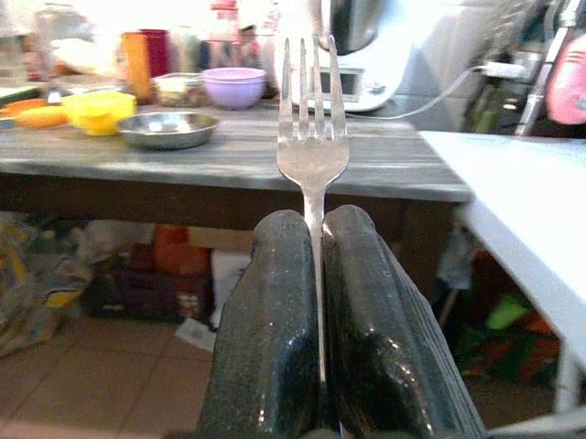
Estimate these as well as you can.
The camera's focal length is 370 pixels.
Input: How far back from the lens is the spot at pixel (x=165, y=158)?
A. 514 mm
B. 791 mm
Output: A.
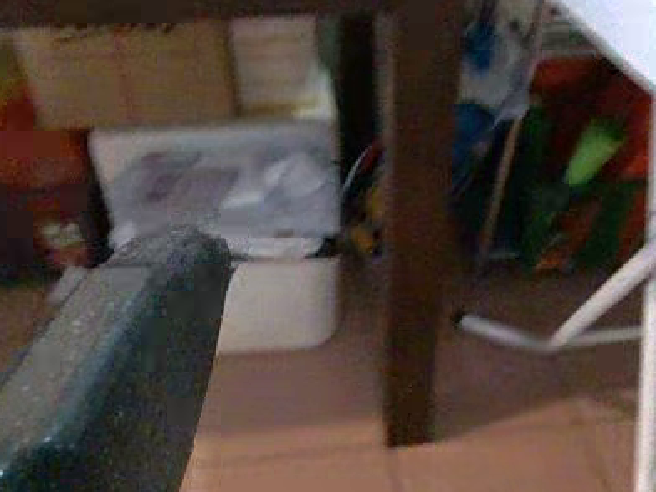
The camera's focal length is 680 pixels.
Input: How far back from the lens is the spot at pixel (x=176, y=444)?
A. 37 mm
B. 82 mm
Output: B.
